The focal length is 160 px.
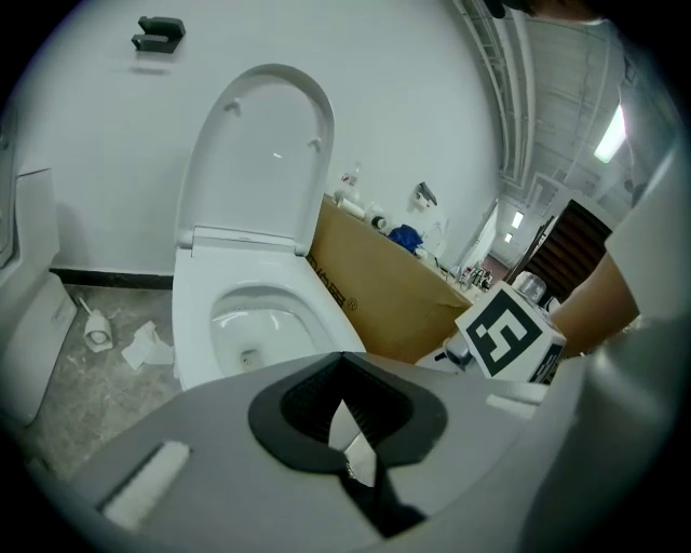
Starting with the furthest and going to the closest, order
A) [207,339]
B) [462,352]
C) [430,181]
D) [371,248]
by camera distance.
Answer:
1. [430,181]
2. [371,248]
3. [207,339]
4. [462,352]

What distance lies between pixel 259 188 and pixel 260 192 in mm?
12

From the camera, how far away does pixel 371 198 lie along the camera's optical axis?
0.943 m

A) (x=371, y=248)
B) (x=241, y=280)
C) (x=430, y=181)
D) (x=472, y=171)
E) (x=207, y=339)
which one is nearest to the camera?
(x=207, y=339)

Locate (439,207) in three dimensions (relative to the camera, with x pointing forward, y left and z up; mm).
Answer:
(1410, -962, 649)

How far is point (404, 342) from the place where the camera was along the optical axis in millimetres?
322

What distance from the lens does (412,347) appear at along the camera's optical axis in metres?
0.308

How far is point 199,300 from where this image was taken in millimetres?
248

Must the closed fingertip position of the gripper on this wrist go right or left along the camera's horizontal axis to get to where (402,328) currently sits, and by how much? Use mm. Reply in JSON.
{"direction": "right", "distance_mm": 120}

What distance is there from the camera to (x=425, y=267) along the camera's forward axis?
30.0cm

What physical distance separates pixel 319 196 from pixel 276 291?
319 millimetres

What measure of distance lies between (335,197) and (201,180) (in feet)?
1.613

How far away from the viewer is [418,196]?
112.0 centimetres

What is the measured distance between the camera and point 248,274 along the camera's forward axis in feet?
1.181

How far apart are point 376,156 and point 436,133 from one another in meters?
0.609

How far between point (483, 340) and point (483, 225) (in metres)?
3.809

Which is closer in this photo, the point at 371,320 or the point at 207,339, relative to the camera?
the point at 207,339

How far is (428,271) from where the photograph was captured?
29.6cm

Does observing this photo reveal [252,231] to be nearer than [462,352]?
No

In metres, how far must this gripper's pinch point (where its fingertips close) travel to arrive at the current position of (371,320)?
0.290

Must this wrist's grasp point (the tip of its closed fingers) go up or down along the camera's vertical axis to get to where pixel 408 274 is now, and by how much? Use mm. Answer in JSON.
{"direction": "up", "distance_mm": 51}

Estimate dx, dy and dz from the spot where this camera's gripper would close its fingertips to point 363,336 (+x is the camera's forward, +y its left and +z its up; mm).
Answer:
(288, -45, -107)

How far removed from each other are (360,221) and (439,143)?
1.186 meters

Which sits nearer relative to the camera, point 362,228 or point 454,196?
point 362,228

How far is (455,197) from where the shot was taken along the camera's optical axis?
1.460 meters

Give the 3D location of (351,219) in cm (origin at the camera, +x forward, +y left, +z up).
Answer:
(46.3, -2.6, 15.7)

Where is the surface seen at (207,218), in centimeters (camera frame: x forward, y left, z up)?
(33.7, 34.4, 14.1)
